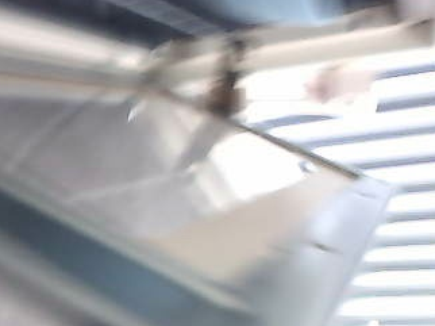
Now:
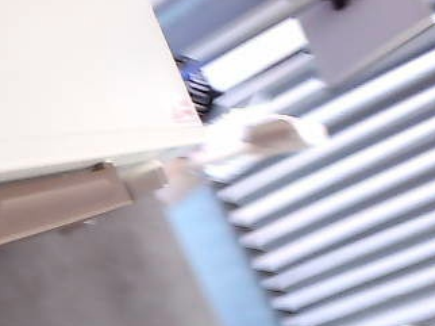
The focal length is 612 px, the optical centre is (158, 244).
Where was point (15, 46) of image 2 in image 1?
out of view
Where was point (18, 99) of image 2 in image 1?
out of view
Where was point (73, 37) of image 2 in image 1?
out of view
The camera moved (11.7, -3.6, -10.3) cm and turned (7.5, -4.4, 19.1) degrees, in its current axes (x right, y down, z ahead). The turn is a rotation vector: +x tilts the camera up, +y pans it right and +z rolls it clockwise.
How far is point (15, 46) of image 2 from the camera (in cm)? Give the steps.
In image 1: out of view, so can't triangulate
Estimated depth ~ 28.7 cm
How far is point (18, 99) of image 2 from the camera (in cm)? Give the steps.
In image 1: out of view, so can't triangulate
Estimated depth ~ 27.3 cm
